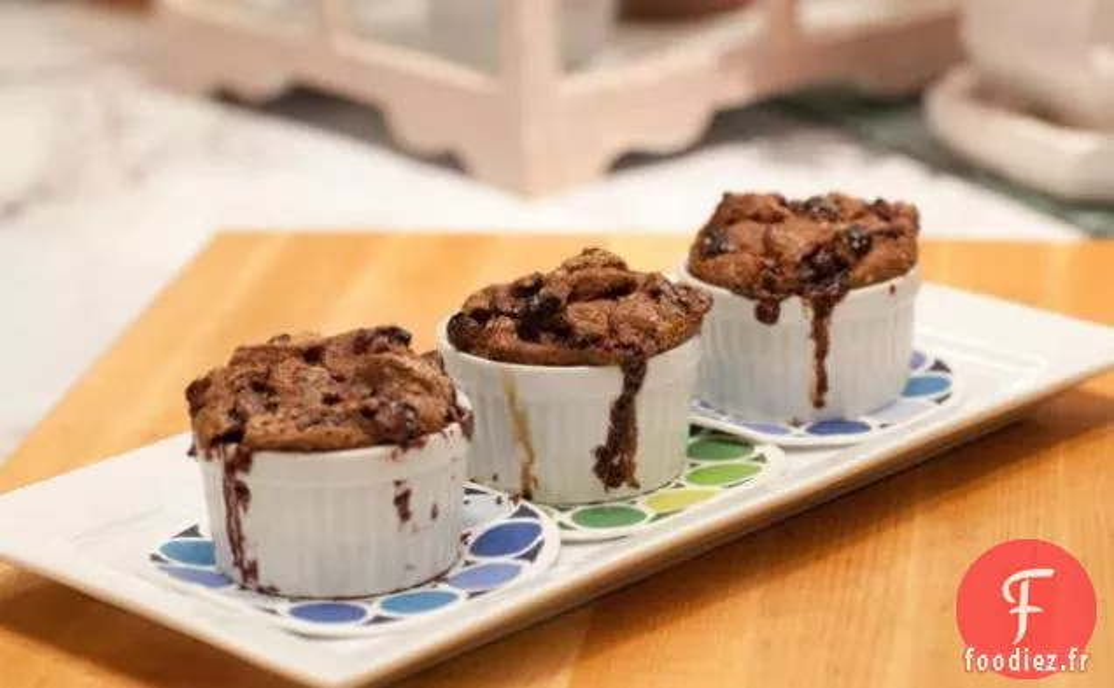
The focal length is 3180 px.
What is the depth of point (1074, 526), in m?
1.063
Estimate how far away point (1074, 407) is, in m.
1.178
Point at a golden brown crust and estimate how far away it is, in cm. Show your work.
Position in the image: (323, 393)
Opposite edges: (190, 403), (449, 386)
Apparent span = sqrt((449 - 190)^2 + (403 - 386)^2) = 260 px
True span ≈ 8.2 cm
Depth = focal length * true span / apparent span = 3180 * 8.2 / 260 = 100.3 cm
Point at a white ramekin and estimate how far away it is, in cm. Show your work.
Position in the image: (345, 519)
Opposite edges: (212, 533), (461, 501)
Apparent span = sqrt((461 - 212)^2 + (533 - 501)^2) = 251 px
True span ≈ 7.8 cm
Depth = focal length * true span / apparent span = 3180 * 7.8 / 251 = 98.8 cm
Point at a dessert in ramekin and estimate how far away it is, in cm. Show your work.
Position in the image: (333, 463)
Opposite edges: (186, 396), (459, 519)
Apparent span = sqrt((459 - 186)^2 + (519 - 396)^2) = 299 px
True span ≈ 9.3 cm
Depth = focal length * true span / apparent span = 3180 * 9.3 / 299 = 98.9 cm
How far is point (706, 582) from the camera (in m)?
1.022
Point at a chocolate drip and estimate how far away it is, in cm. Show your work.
Position in the image: (239, 512)
Opposite edges: (237, 445), (246, 585)
Apparent span = sqrt((246 - 237)^2 + (585 - 445)^2) = 140 px
True span ≈ 4.4 cm
Depth = focal length * true span / apparent span = 3180 * 4.4 / 140 = 99.9 cm
